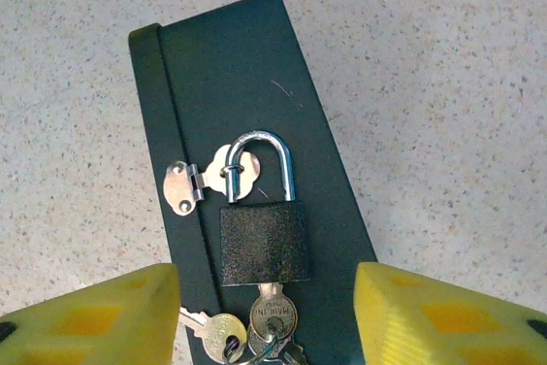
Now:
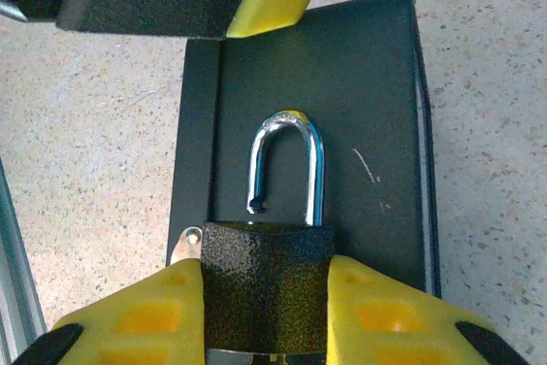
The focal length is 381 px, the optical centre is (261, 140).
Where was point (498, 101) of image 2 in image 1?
[324, 70]
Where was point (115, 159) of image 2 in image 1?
[3, 172]
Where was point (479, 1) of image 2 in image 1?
[302, 7]
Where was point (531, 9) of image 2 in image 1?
[333, 11]
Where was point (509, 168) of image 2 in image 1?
[338, 112]
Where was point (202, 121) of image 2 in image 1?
moved
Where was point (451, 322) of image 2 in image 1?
on the gripper
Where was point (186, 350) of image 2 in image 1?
on the gripper
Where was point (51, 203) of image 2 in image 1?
out of view
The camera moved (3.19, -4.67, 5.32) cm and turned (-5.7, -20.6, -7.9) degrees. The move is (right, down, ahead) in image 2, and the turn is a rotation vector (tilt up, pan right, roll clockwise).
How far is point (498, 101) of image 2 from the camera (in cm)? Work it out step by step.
In image 1: (324, 70)
Lens distortion: small
Without the rotation = (324, 70) rotated by (5.7, 20.6, 7.9) degrees = (499, 38)
Shift in y = 38 - 101 = -63 px
Pixels from centre = 38 - 140 = -102 px
Depth = (focal length × move down - pixels from centre × move ahead) / shift = (381 × (-4.67) - (-102) × 5.32) / (-63) = (-1779.27 - (-542.64)) / (-63) = -1236.63 / (-63) = 19.6 cm
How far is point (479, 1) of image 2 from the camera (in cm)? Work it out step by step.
In image 1: (302, 7)
Lens distortion: small
Without the rotation = (302, 7) rotated by (5.7, 20.6, 7.9) degrees = (483, -39)
Shift in y = -39 - 1 = -40 px
Pixels from centre = -39 - 140 = -179 px
Depth = (focal length × move down - pixels from centre × move ahead) / shift = (381 × (-4.67) - (-179) × 5.32) / (-40) = (-1779.27 - (-952.28)) / (-40) = -826.99 / (-40) = 20.7 cm
